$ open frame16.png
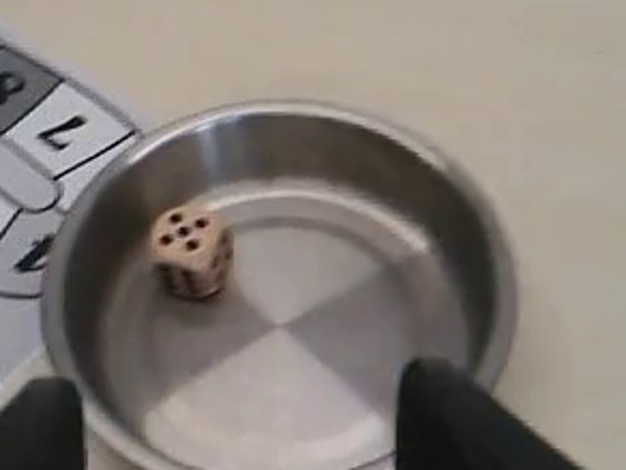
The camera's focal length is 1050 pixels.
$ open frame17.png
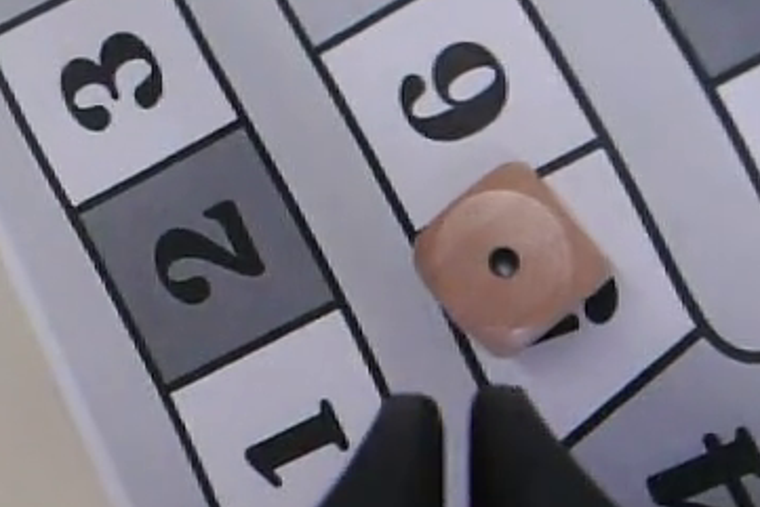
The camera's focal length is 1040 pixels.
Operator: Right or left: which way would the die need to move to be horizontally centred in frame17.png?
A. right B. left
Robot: B. left
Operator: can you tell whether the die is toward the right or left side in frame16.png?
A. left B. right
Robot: A. left
